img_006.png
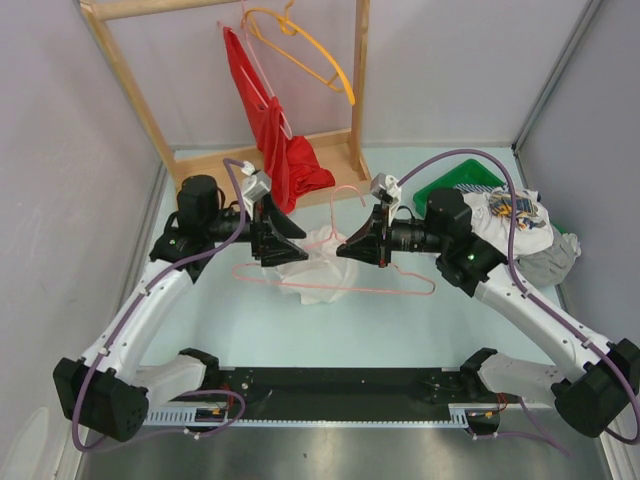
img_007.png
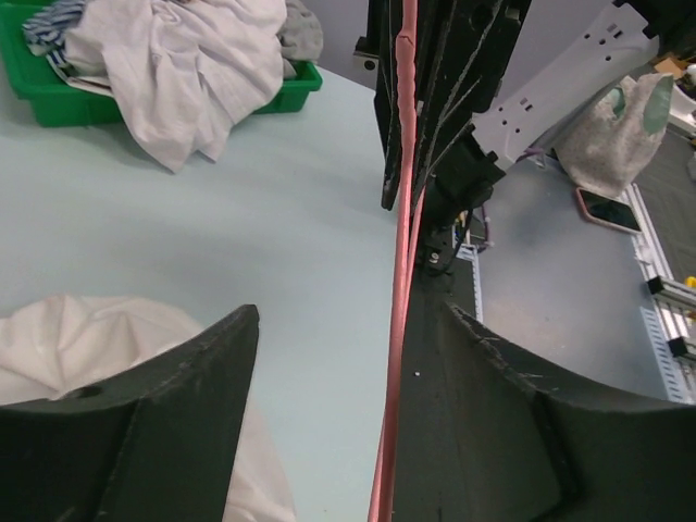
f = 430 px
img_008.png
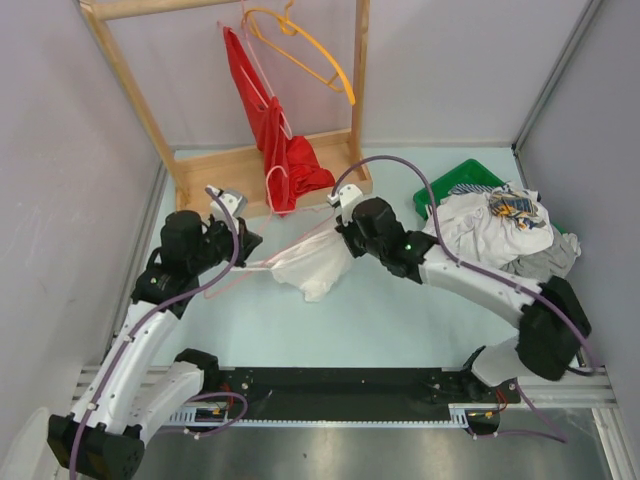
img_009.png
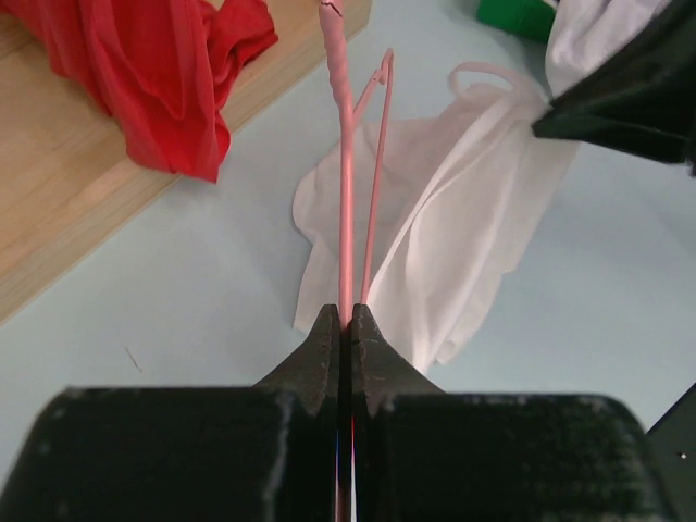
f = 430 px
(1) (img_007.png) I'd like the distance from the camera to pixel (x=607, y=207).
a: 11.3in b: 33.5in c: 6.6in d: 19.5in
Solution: b
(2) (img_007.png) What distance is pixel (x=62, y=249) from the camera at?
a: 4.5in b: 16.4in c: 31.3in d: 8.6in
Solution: b
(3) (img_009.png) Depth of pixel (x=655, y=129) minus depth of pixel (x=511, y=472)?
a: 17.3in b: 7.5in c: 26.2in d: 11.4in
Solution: b
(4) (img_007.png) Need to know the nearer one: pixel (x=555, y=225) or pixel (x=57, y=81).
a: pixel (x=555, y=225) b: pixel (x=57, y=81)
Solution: b
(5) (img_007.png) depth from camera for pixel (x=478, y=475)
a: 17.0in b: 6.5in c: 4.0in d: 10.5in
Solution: c
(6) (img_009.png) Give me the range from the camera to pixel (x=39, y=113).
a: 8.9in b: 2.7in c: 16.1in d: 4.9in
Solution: c
